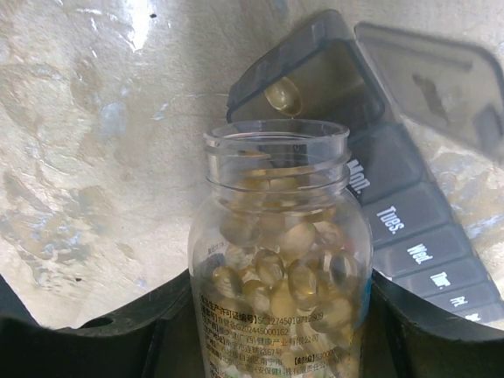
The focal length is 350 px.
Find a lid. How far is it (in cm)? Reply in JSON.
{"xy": [446, 85], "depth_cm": 11.3}
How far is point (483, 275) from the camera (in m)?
0.157
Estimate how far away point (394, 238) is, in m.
0.135
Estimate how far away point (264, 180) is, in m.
0.086
